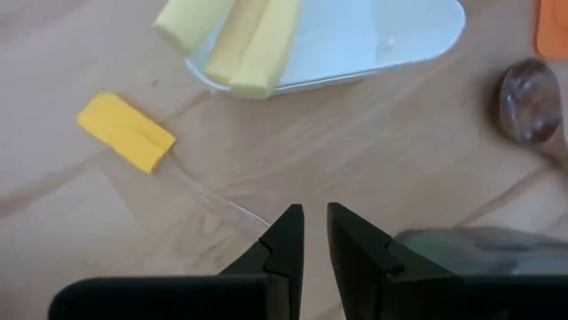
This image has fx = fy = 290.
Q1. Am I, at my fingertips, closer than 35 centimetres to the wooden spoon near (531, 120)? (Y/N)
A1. Y.

